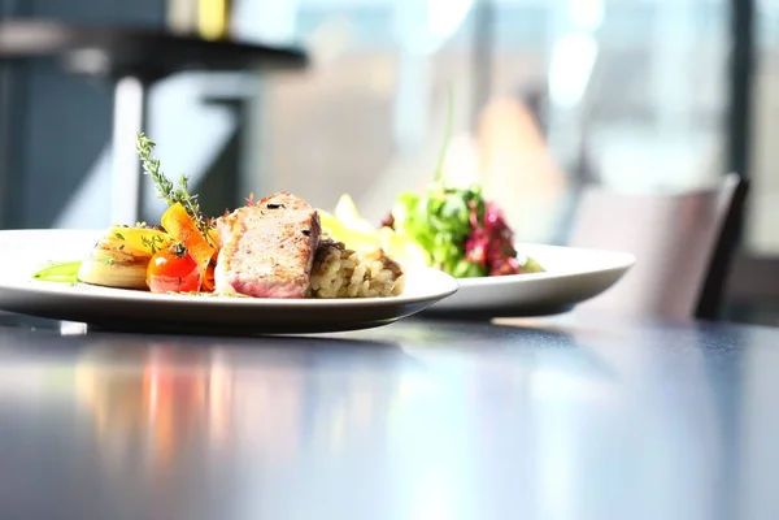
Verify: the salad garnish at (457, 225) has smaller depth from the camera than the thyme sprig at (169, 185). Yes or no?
No
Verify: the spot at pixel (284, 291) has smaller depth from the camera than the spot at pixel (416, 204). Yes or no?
Yes
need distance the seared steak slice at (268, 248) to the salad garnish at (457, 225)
23.9 centimetres
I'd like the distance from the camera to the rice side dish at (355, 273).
92.2 centimetres
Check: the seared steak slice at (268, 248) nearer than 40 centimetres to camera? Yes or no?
No
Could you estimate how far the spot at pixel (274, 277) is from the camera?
88.6 centimetres
